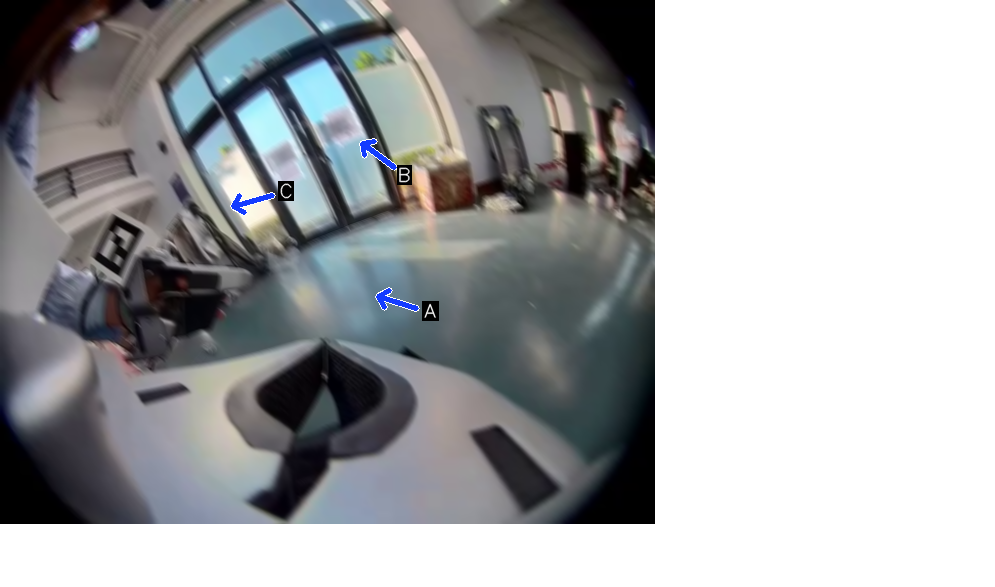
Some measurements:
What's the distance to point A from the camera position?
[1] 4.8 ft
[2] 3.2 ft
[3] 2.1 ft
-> 2
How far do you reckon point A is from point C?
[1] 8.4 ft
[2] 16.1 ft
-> 1
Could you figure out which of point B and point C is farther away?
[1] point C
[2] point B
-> 1
